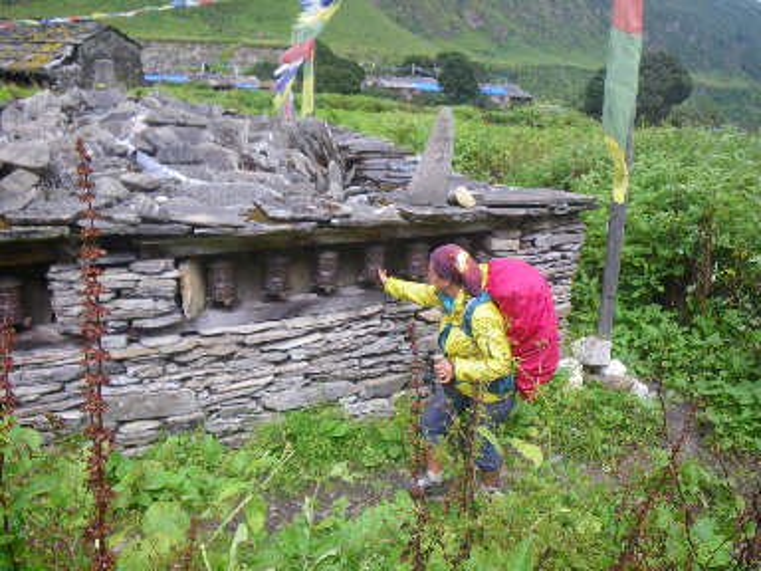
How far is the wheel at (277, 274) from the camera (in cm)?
380.6
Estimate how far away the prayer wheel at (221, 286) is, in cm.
365.0
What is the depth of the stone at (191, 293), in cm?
347.0
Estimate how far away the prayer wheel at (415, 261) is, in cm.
427.3
